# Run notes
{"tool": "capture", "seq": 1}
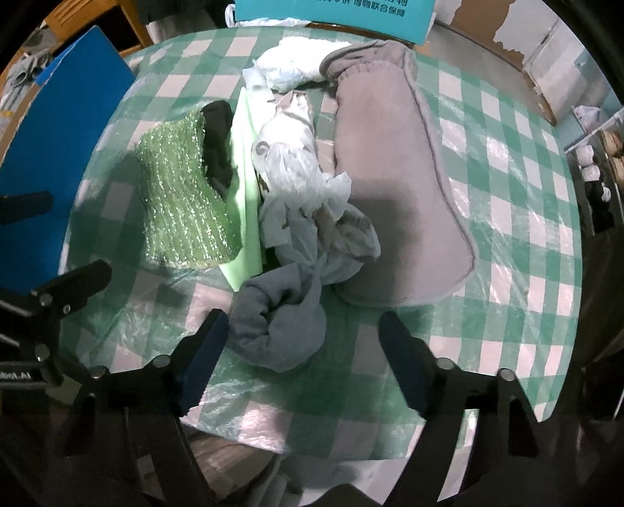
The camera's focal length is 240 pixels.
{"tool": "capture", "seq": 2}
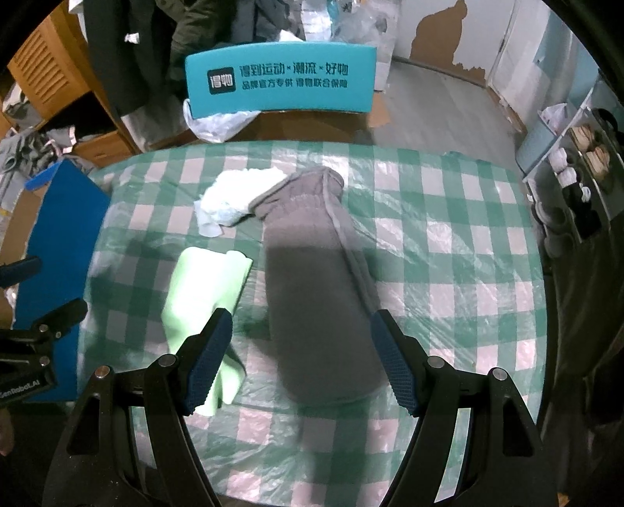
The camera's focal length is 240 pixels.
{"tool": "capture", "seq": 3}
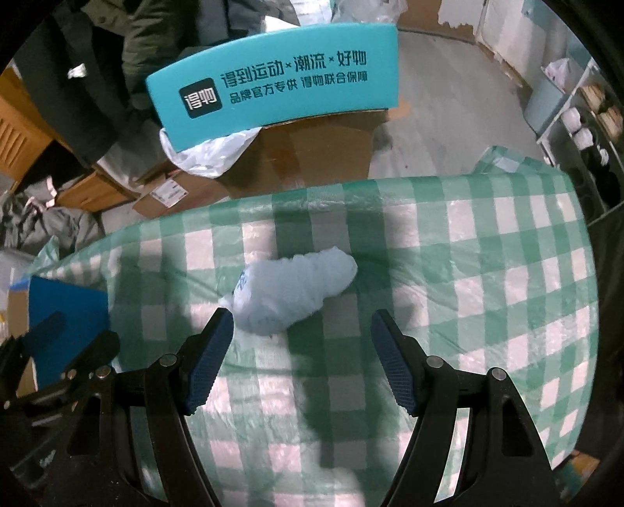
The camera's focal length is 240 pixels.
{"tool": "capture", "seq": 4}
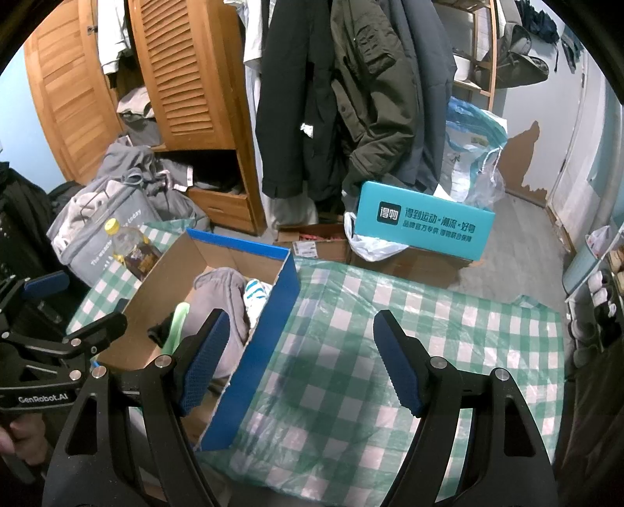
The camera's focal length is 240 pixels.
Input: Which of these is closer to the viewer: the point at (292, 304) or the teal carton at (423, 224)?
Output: point at (292, 304)
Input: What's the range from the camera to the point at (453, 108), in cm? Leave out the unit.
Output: 39.1
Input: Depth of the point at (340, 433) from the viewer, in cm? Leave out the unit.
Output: 27.0
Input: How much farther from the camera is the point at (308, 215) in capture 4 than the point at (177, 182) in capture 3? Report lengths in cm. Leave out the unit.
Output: 40.8
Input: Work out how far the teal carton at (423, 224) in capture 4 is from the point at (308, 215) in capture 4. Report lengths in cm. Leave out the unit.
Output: 50.5
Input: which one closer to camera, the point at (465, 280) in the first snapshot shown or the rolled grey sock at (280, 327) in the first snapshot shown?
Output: rolled grey sock at (280, 327) in the first snapshot shown
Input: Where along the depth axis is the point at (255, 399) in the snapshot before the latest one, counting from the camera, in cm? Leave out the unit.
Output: 17.9
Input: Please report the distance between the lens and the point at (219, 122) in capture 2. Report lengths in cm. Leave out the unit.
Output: 39.0
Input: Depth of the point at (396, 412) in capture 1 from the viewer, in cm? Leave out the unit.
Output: 13.3
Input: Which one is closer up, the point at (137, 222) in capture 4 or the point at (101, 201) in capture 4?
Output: point at (101, 201) in capture 4
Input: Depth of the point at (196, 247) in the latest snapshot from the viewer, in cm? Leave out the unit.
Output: 45.5
